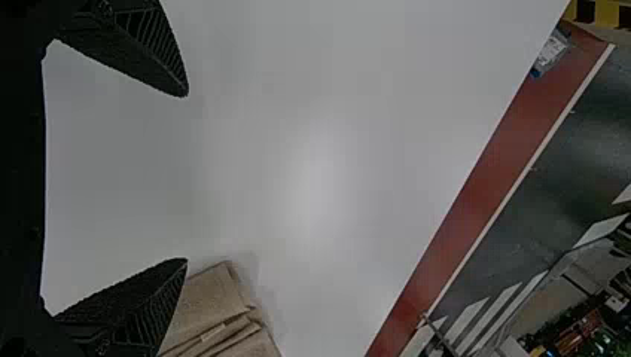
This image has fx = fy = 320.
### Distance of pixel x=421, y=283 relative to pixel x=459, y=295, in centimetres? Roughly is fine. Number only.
108

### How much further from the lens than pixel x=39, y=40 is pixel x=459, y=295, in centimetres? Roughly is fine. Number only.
354

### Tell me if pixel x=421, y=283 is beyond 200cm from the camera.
yes

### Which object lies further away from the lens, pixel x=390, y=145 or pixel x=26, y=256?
pixel x=390, y=145

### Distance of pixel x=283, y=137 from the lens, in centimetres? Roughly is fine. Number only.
28

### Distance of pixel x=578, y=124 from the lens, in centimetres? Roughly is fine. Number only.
264

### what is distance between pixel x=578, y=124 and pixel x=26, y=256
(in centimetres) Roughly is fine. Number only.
344

